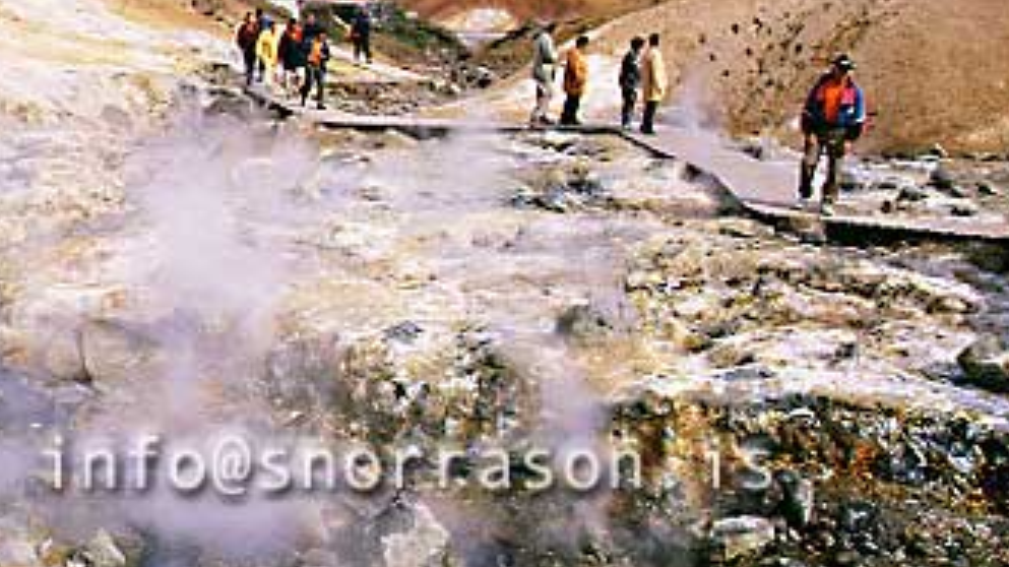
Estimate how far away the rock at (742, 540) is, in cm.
669.5
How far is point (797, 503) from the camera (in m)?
6.969
